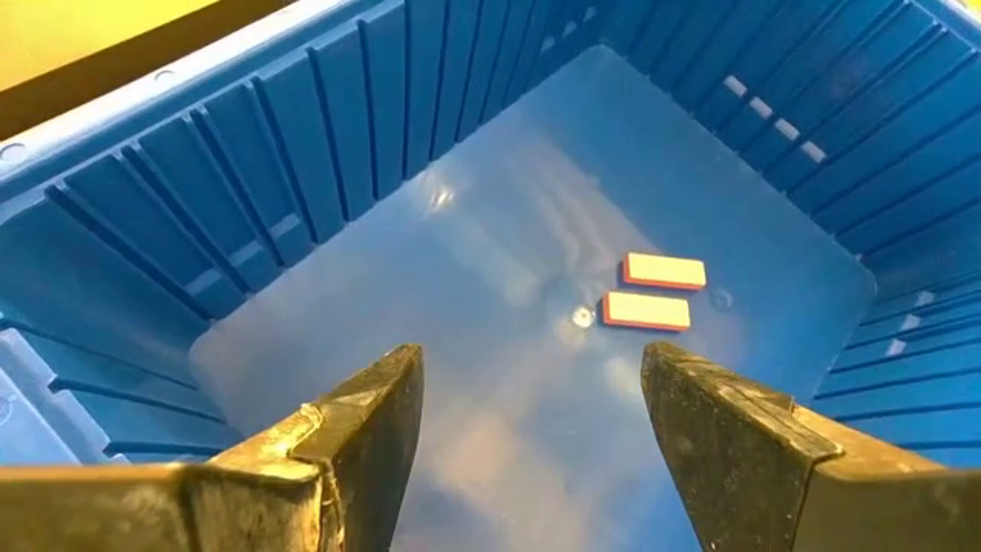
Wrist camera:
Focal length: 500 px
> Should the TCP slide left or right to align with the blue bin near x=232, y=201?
left
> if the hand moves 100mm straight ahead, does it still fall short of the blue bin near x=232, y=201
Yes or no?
yes
